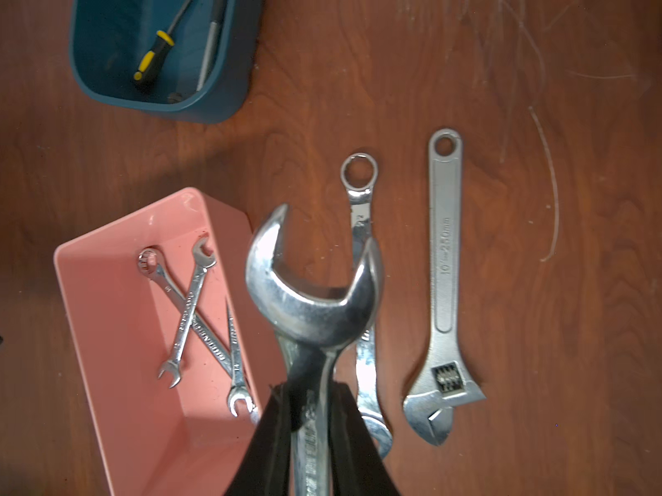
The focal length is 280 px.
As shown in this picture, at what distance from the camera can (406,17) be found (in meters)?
0.248

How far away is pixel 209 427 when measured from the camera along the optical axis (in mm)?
296

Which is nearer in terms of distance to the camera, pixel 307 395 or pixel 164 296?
pixel 307 395

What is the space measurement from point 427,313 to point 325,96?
209 millimetres

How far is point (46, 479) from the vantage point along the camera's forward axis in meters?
0.348

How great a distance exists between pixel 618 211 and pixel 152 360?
1.417ft

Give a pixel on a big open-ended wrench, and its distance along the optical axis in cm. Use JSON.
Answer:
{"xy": [313, 300], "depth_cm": 7.0}

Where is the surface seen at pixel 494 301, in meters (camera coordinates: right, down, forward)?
(0.135, 0.042, 0.240)

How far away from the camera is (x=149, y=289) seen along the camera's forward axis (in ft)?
0.993

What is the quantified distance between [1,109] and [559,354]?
0.674m

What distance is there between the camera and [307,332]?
7.1 centimetres

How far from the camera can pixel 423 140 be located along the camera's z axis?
247mm

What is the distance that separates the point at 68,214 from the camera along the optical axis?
0.327m

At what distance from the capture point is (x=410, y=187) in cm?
25.0

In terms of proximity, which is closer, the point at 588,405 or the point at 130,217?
the point at 130,217

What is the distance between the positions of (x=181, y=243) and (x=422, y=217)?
24.8 centimetres

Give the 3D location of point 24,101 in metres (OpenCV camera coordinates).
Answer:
(-0.395, -0.176, 0.335)

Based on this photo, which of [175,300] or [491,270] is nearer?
[491,270]
